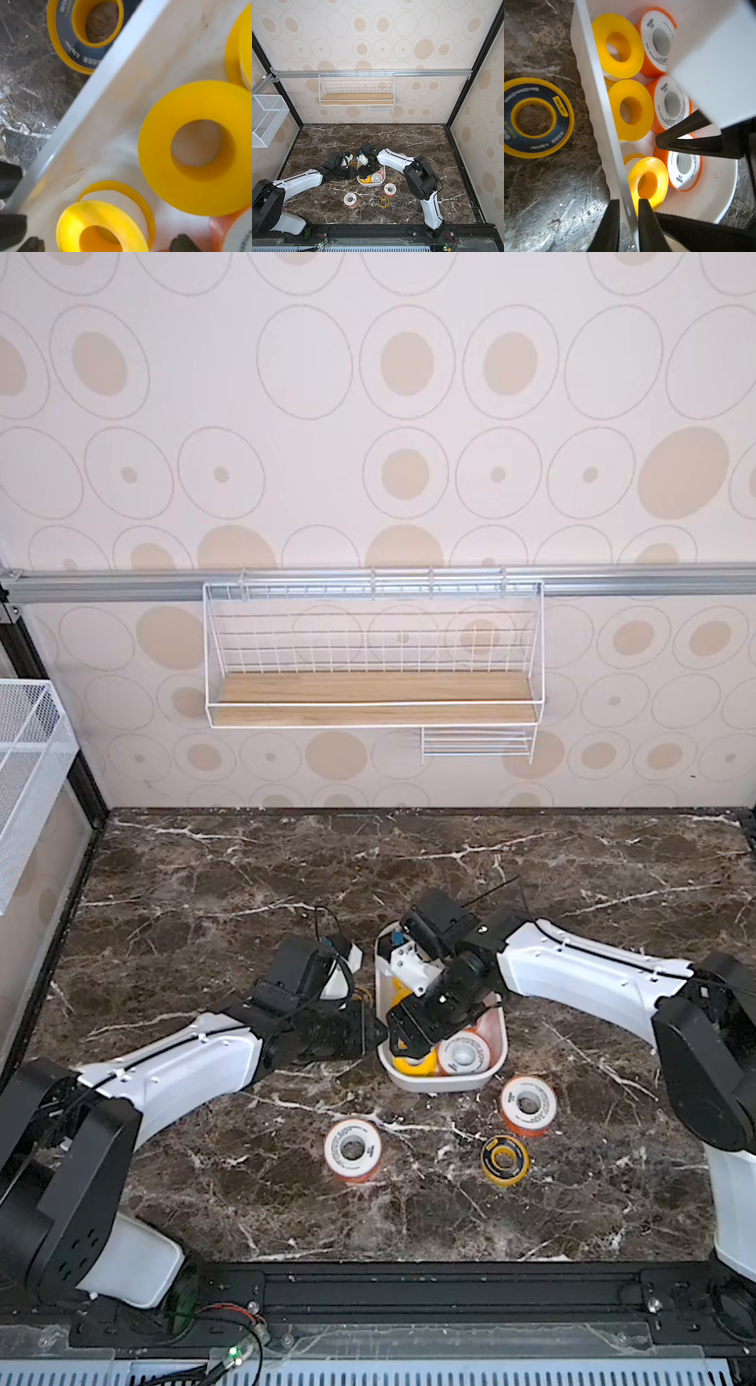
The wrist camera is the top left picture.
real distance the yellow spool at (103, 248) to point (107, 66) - 10.6 centimeters.
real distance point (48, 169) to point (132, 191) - 7.2 centimeters.
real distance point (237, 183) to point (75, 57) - 9.9 centimeters.
